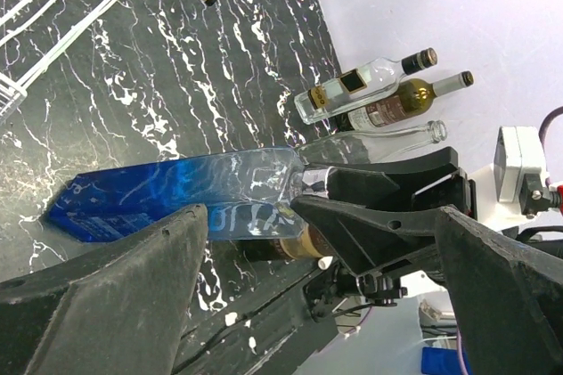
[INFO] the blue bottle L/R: left
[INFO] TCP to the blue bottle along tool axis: 4.3 in
